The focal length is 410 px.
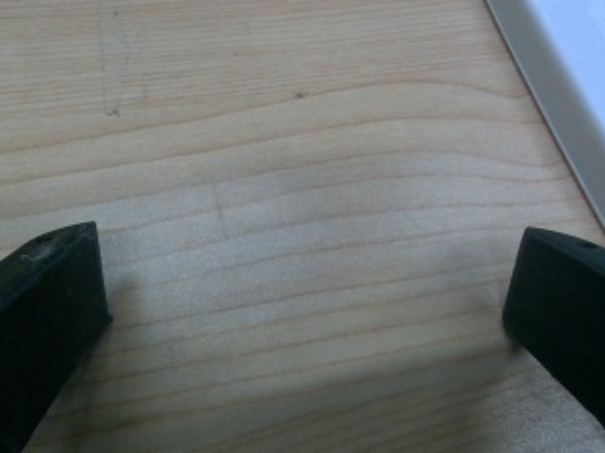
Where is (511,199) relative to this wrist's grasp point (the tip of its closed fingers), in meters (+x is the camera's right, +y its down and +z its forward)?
(0.056, -0.015, 0.000)

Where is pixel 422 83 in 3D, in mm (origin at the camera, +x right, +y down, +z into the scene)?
(36, -44, 129)

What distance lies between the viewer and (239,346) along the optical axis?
0.301 ft

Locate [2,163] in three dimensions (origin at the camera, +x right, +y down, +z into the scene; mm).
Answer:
(-83, -18, 106)

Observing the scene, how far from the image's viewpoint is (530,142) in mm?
123

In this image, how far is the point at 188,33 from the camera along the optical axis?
13.1cm

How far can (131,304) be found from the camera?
0.09 m

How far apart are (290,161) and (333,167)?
0.01 metres

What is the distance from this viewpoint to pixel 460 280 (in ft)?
0.34

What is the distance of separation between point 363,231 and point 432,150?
3.3cm

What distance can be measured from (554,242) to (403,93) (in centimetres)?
6.7

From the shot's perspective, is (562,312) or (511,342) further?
(511,342)

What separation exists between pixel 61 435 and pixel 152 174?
65 millimetres

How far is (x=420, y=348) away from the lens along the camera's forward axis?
0.10 metres

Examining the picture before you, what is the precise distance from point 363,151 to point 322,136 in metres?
0.01

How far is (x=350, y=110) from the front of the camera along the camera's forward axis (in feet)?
0.40

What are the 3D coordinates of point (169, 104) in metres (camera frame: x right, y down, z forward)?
(-0.040, -0.036, 0.119)

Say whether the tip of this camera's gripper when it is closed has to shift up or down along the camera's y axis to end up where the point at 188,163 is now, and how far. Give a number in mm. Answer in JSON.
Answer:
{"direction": "up", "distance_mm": 25}

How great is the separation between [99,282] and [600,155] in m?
0.13

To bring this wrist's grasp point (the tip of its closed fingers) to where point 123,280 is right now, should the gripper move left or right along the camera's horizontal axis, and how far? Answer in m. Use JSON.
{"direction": "left", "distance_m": 0.043}

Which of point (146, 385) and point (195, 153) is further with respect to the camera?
point (195, 153)

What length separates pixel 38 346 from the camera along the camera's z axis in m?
0.06

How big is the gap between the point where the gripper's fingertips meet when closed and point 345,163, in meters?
0.03

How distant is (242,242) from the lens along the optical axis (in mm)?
102
